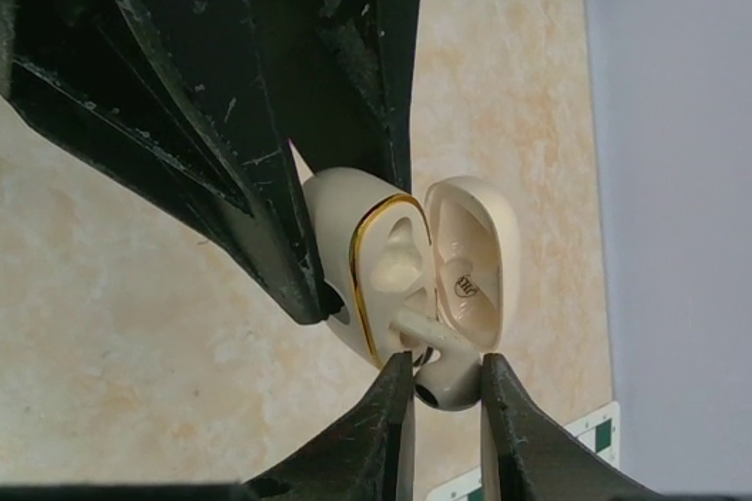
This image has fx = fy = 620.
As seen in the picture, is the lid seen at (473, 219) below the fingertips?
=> Nope.
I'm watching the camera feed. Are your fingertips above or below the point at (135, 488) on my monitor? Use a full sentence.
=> The fingertips appear above the point at (135, 488) in the 2D image.
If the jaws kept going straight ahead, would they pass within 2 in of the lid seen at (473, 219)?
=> Yep
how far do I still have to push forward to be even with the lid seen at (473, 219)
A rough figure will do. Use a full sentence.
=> Projected onto the approach axis, the distance from the fingertips to the lid seen at (473, 219) comes to 2 cm.
